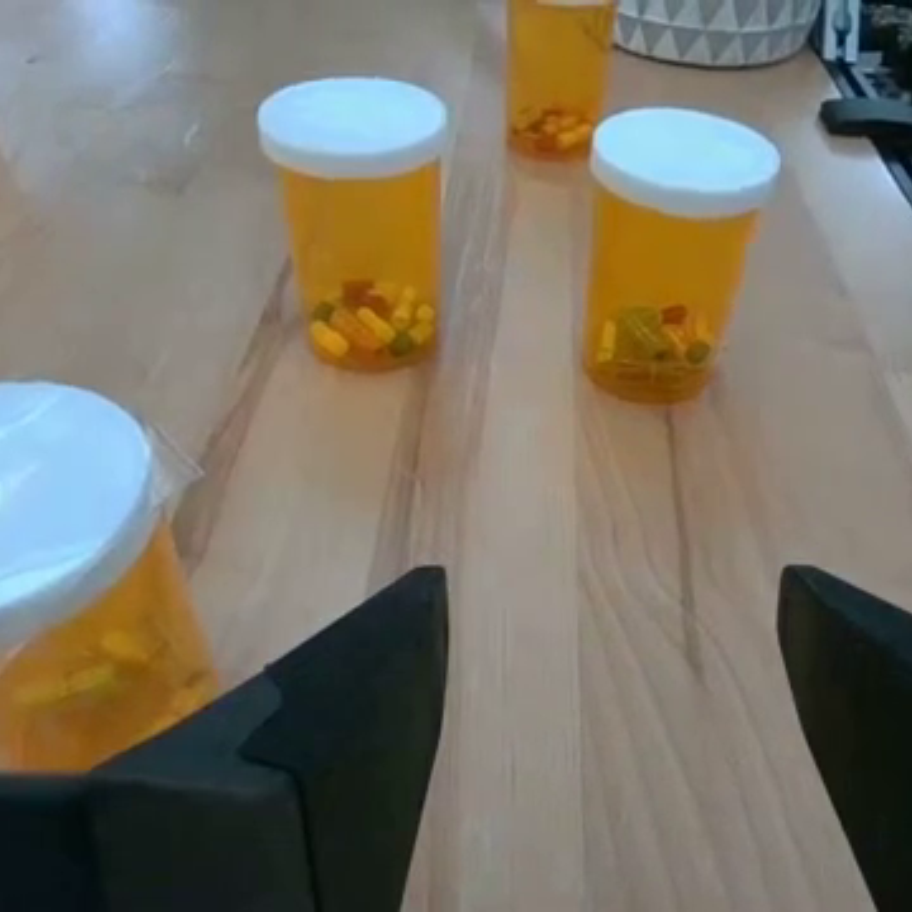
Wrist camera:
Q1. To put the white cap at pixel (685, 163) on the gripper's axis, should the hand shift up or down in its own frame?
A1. up

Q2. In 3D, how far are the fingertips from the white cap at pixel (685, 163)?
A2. roughly 12.1 centimeters

